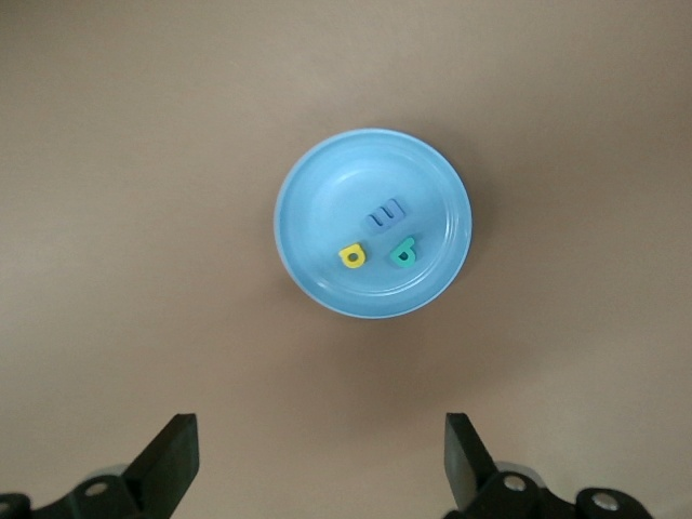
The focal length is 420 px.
How far do the arm's fingertips sit from the blue plate near (x=325, y=195)? Roughly is fine.

30 cm

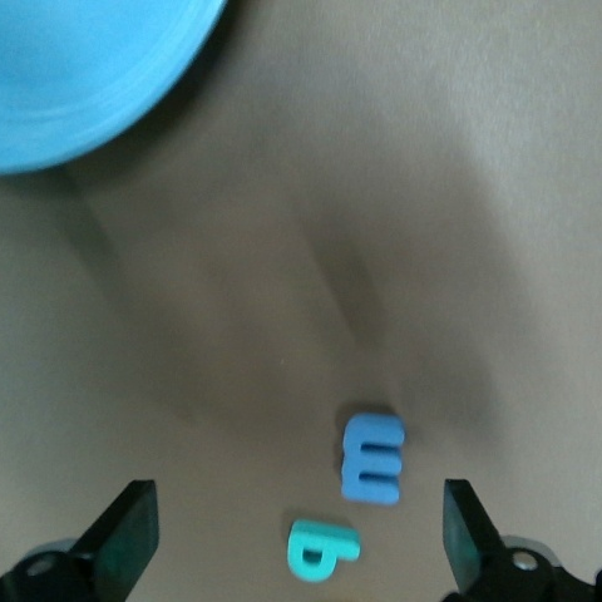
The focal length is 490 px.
How far do the arm's fingertips sit from the blue plate near (x=29, y=89)? Roughly is fine.

17 cm

